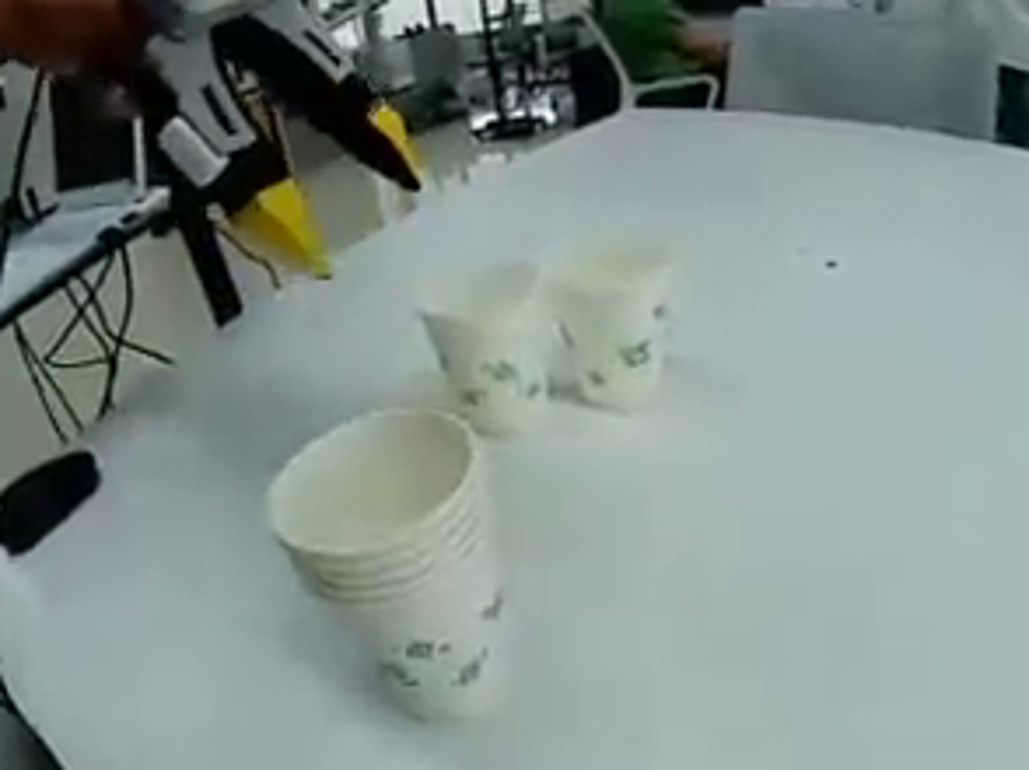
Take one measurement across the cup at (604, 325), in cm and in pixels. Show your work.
Actual size ≈ 5.6 cm
Edge pixels: (561, 325), (663, 325)
Size in pixels = 663 - 561 = 102 px
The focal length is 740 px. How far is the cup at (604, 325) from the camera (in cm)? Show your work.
Depth = focal length · actual size / size in pixels = 740 · 5.6 / 102 = 40.6 cm
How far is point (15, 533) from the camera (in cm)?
40.5
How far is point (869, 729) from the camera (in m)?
0.26
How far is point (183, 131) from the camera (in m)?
0.23
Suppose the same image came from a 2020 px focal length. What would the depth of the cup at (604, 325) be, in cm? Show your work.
Depth = focal length · actual size / size in pixels = 2020 · 5.6 / 102 = 110.9 cm
